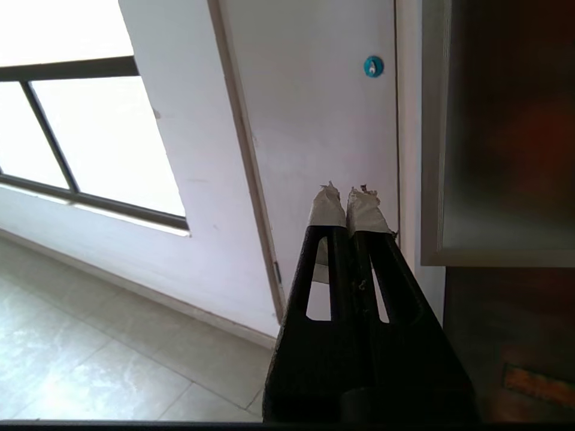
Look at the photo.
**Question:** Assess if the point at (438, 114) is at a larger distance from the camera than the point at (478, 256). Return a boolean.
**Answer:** false

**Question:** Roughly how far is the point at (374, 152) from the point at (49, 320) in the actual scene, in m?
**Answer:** 2.169 meters

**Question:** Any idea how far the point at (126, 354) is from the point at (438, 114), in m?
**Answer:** 1.916 meters

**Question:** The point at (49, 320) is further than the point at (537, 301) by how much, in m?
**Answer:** 1.540 meters

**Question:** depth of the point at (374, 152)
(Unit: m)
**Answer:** 1.057 meters

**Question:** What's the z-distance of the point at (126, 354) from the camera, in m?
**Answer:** 1.930 meters

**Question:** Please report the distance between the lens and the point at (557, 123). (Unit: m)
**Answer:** 0.469 meters

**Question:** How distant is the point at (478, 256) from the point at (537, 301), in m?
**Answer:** 0.293 meters

